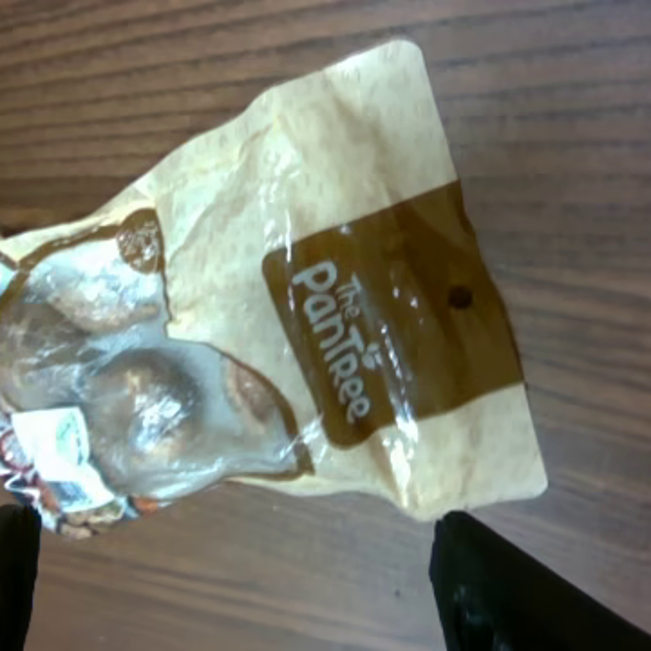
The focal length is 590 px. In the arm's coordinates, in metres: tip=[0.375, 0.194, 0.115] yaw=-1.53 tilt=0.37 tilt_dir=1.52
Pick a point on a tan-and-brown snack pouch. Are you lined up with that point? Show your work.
Tan-and-brown snack pouch: pixel (178, 371)
Spot straight below the gripper: (343, 348)
Error right in the picture ≈ -0.054 m
Error up in the picture ≈ -0.020 m
Picture right, in the arm's axes = (cos(yaw), sin(yaw)) = (cos(-1.53), sin(-1.53)) = (0.041, -0.999)
Picture up, in the arm's axes = (-sin(yaw), cos(yaw)) = (0.999, 0.041)
Move = error right · picture right + error up · picture up = -0.054 · (0.041, -0.999) + (-0.020) · (0.999, 0.041) = (-0.022, 0.053) m
New position = tip + move = (0.375, 0.194) + (-0.022, 0.053) = (0.353, 0.247) m
Length of the move = √((-0.022)² + 0.053²) = 0.057 m
Lined up (within 0.02 m)? 0.057 ≥ 0.02, so no
